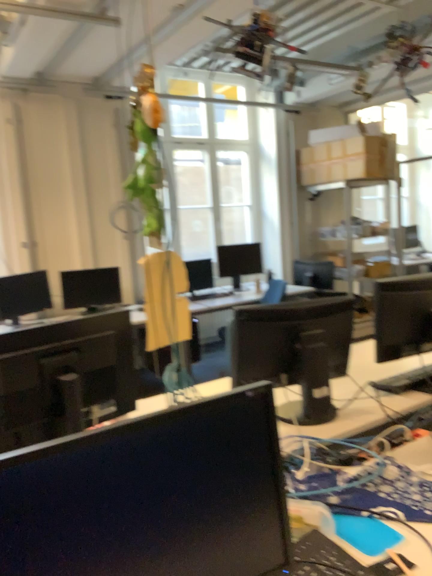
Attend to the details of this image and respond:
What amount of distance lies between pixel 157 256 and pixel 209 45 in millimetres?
2680

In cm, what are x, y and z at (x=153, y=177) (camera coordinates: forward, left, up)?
(147, 19, 33)

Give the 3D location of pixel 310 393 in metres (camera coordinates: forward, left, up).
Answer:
(1.85, -0.36, -0.41)

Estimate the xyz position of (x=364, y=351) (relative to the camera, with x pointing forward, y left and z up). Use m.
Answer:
(2.52, -0.77, -0.34)

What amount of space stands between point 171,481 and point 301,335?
43.7 inches

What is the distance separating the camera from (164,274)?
1480 mm

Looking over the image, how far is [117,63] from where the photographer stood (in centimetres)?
400

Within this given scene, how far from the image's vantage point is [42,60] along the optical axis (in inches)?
148

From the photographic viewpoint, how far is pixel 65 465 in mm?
733

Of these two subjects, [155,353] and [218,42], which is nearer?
[155,353]

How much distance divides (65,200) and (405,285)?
3.57m

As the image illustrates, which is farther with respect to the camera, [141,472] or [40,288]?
[40,288]

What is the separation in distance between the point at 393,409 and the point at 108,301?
3200 millimetres

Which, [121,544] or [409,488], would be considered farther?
[409,488]

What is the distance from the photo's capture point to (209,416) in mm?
857

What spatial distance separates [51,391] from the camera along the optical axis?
4.69 ft

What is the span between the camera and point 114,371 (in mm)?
1592

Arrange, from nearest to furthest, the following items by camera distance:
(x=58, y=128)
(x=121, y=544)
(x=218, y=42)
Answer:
(x=121, y=544) → (x=218, y=42) → (x=58, y=128)

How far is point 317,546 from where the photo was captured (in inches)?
43.3

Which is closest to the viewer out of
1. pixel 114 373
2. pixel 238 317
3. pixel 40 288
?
pixel 114 373

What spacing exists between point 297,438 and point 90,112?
4115 millimetres

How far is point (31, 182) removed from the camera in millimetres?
4535

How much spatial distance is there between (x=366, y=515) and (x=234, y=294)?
140 inches
